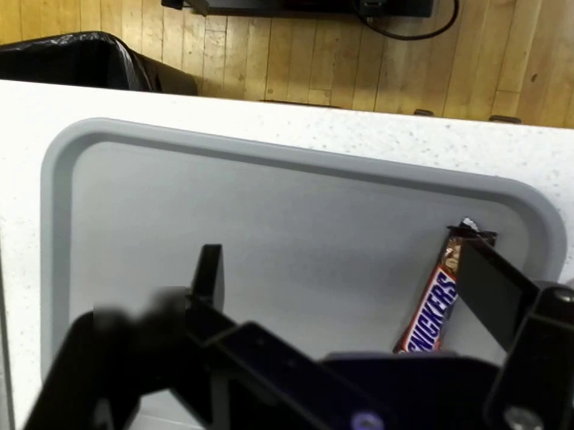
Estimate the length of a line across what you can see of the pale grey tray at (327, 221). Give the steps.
Physical span ≈ 41.2 cm
Edge pixels: (41, 248), (559, 216)
Span in pixels = √((559 − 41)² + (248 − 216)²) = 519 px
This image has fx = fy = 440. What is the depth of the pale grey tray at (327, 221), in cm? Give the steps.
Distance from the camera = focal length × physical span / span in pixels = 440 × 41.2 / 519 = 34.9 cm
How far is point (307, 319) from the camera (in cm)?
38.0
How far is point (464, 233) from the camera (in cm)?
32.8
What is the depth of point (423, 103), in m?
1.14
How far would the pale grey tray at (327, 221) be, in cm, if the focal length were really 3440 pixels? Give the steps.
Distance from the camera = focal length × physical span / span in pixels = 3440 × 41.2 / 519 = 273.1 cm
